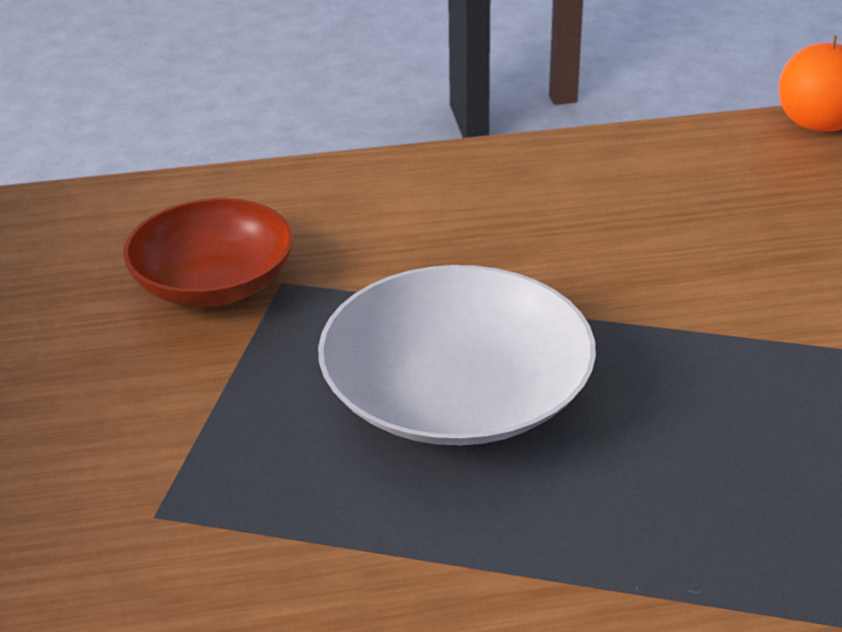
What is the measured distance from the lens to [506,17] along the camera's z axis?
3.377 meters

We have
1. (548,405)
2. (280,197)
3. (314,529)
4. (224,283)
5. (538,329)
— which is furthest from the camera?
(280,197)

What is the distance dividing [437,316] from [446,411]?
8.3 centimetres

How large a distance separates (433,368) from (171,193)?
29.4 cm

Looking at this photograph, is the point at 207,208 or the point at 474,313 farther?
the point at 207,208

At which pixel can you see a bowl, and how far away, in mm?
(457, 354), 772 mm

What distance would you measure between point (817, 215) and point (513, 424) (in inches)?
12.78

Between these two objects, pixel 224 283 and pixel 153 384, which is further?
pixel 224 283

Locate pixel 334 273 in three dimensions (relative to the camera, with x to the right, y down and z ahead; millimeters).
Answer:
(-59, -29, 852)

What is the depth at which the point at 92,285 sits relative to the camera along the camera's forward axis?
2.782ft

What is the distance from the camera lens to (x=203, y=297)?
0.790 m

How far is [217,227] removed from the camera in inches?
34.52

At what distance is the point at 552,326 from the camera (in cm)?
76.7

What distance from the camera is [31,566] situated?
2.124 feet

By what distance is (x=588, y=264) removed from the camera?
85.3cm

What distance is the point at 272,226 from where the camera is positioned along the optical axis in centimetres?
86.1

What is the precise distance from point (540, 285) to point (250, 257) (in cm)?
21.2

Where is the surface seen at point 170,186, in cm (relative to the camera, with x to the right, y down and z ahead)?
(-19.1, -9.9, 95.0)
